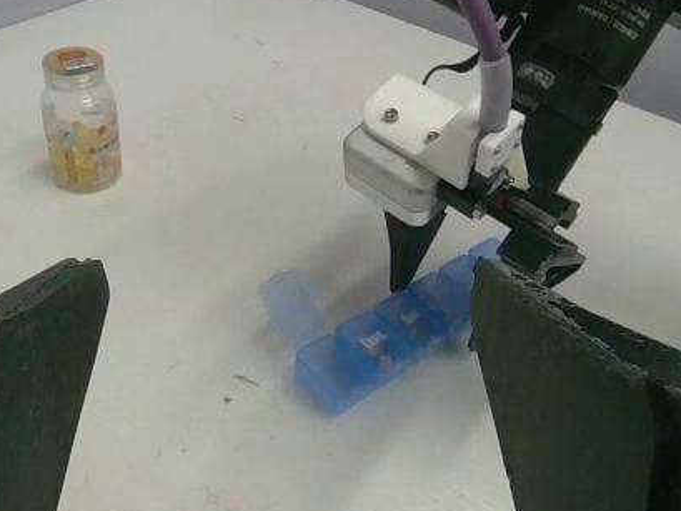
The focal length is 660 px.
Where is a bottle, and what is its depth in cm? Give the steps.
Pixel: (77, 97)
Opposite edges: (73, 46), (87, 192)
Span in the image = sqrt((87 - 73)^2 + (192 - 46)^2) = 147 px
Physical span ≈ 10.2 cm
Distance from the camera = focal length * physical span / span in the image = 660 * 10.2 / 147 = 45.8 cm
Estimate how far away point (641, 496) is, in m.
0.075
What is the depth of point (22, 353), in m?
0.106
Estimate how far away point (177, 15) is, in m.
0.714
